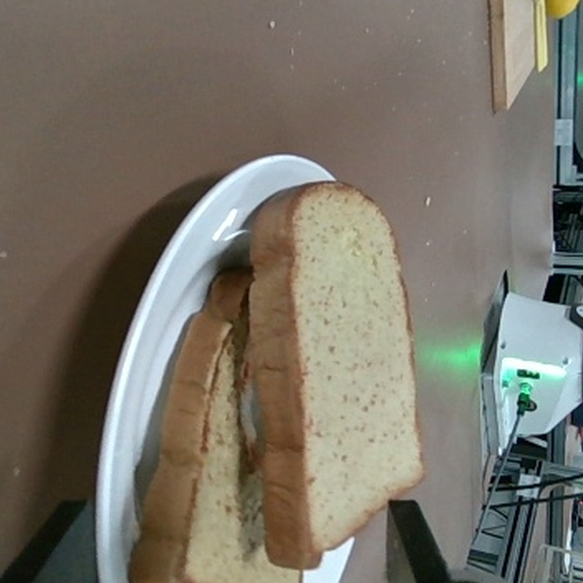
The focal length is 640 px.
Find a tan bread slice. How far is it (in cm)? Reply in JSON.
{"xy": [332, 348], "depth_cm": 25.2}
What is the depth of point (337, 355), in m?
0.255
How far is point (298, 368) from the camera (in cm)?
23.3
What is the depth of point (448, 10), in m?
0.581
